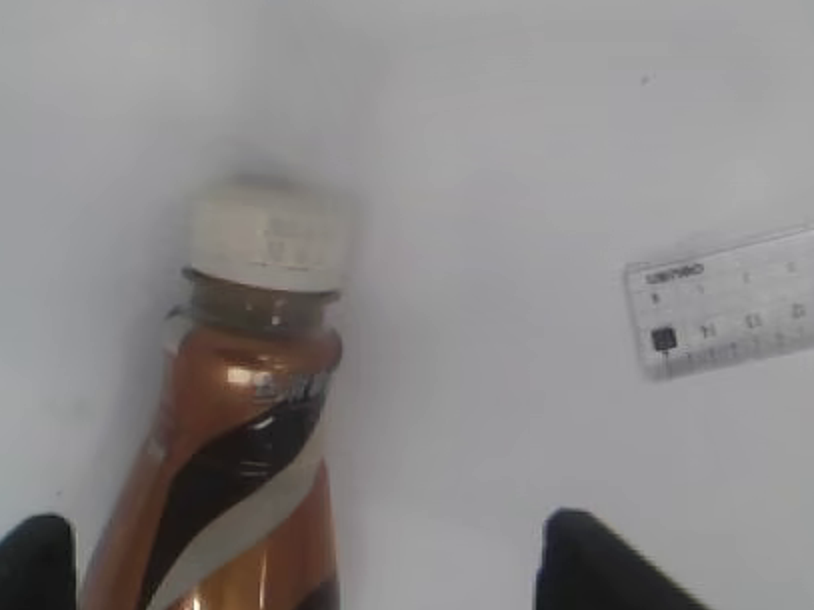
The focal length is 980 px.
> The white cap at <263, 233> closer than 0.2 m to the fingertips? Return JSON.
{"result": true}
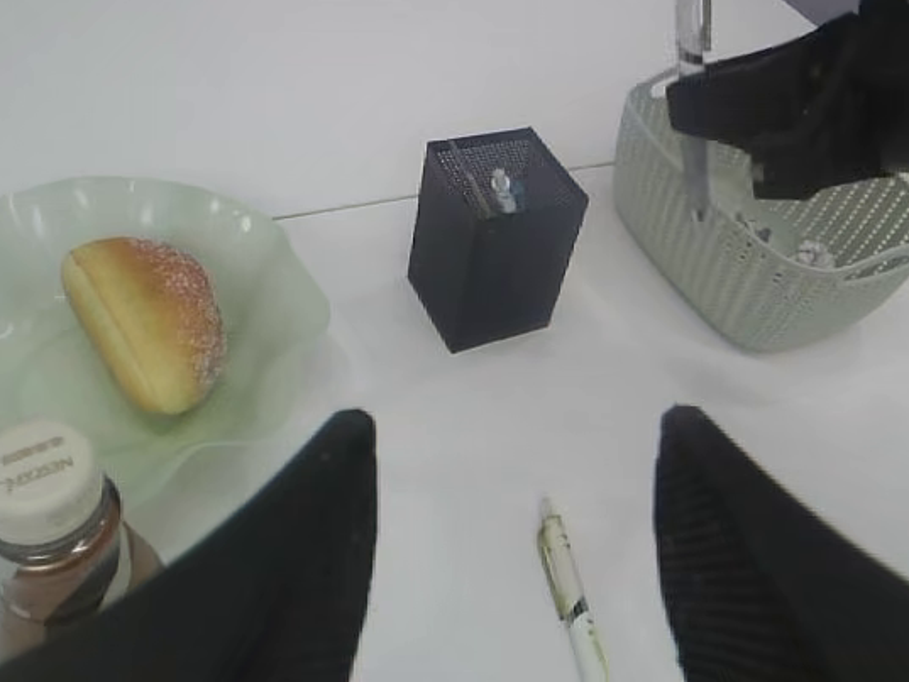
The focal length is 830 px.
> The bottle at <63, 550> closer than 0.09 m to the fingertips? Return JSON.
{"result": false}
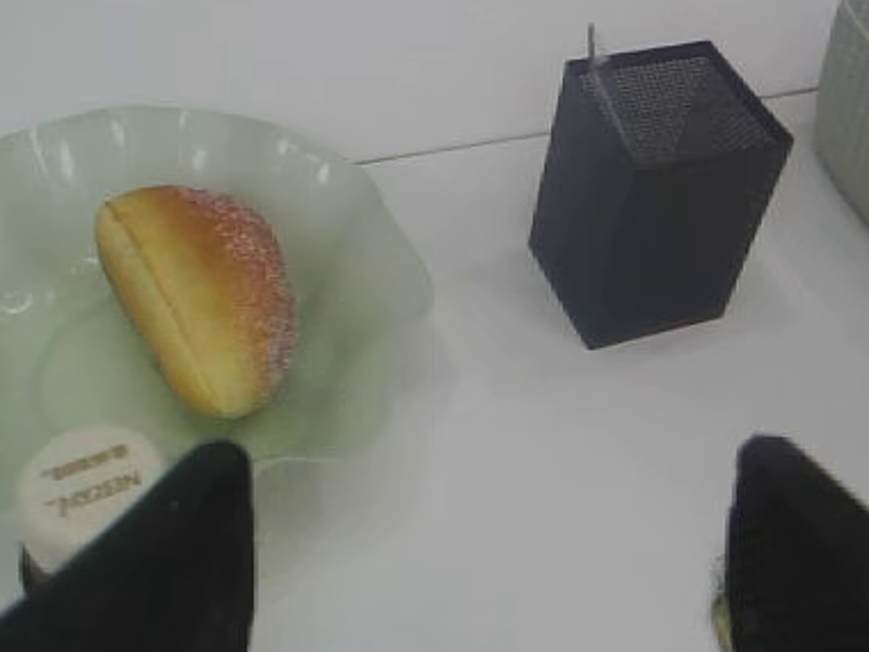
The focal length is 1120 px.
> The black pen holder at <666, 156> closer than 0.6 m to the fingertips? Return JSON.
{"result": true}
